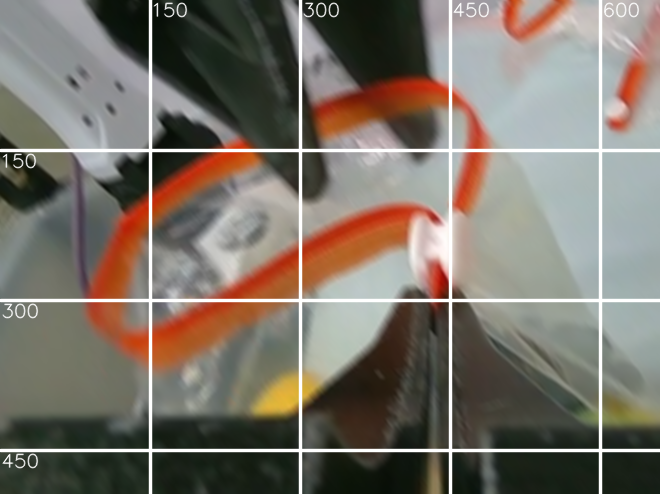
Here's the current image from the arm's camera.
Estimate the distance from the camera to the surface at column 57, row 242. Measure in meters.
0.907 m.
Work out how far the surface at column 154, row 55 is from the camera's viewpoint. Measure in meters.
0.213 m.
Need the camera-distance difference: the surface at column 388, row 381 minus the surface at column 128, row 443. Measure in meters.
0.061 m.
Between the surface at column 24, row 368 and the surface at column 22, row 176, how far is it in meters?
0.306 m.
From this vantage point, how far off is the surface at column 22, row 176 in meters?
0.964 m.
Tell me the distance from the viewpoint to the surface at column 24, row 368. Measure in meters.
0.751 m.
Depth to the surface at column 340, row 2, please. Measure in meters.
0.224 m.
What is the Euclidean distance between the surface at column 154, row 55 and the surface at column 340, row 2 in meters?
0.057 m.
